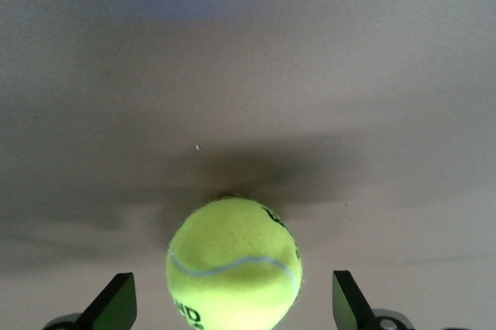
Give the distance from the end effector fingertips to the yellow-green tennis ball. Use millimeters. No need to be exact. Leave out the unit.
Answer: 26
